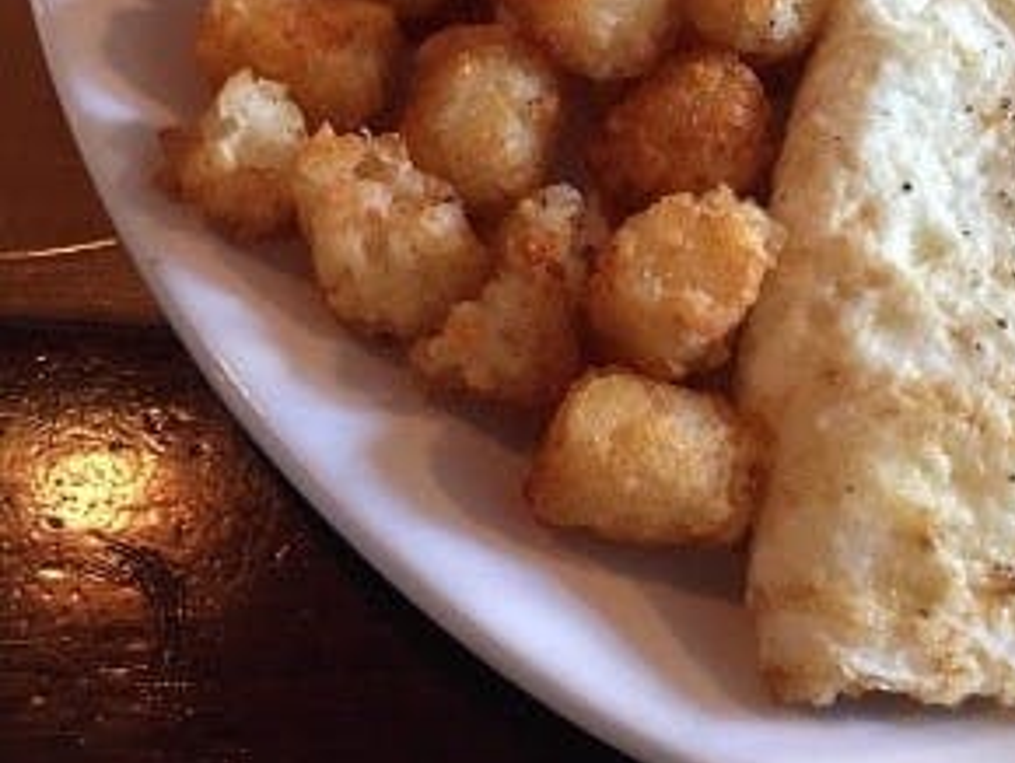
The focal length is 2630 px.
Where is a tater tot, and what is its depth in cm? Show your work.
Position in the image: (645, 463)
Endpoints: (537, 449), (757, 477)
Span in pixels = sqrt((757 - 537)**2 + (477 - 449)**2) = 222 px
Actual span ~ 3.0 cm
Distance from the camera = focal length * actual span / span in pixels = 2630 * 3.0 / 222 = 35.5 cm
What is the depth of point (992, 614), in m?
0.354
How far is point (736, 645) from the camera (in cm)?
35.5
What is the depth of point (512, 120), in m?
0.387
